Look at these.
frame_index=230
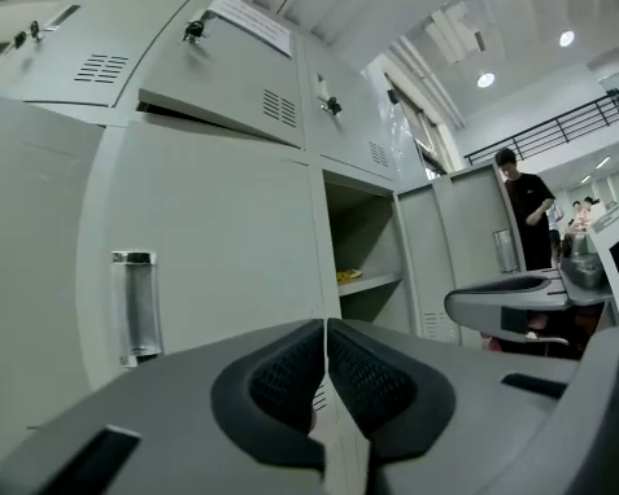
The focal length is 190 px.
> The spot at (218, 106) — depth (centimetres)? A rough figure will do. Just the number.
22
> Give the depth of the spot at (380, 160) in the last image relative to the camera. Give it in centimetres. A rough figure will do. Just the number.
47
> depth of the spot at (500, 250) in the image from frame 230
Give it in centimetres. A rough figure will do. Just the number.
31
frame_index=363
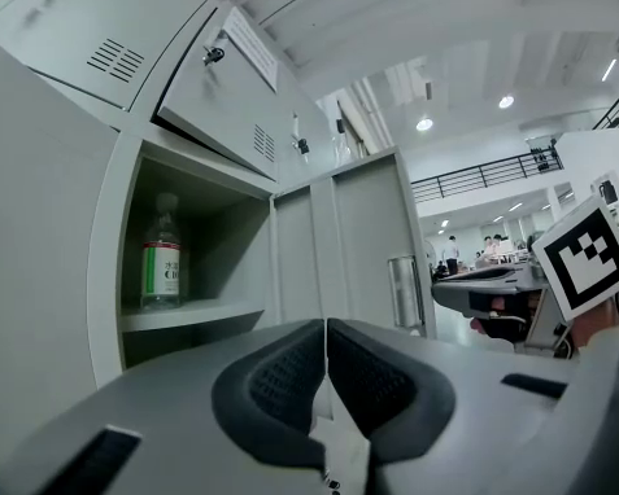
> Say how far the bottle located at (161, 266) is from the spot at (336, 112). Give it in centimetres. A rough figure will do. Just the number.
315
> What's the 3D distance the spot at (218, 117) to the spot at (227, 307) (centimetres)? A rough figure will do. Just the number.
31
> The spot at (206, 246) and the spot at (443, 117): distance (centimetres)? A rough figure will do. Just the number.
745
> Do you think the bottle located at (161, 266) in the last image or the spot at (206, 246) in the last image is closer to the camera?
bottle located at (161, 266) in the last image
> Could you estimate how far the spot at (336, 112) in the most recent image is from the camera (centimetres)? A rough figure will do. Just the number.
255
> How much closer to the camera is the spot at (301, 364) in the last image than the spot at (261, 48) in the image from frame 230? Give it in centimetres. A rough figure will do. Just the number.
19
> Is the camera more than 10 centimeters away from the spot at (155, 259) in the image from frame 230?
Yep.
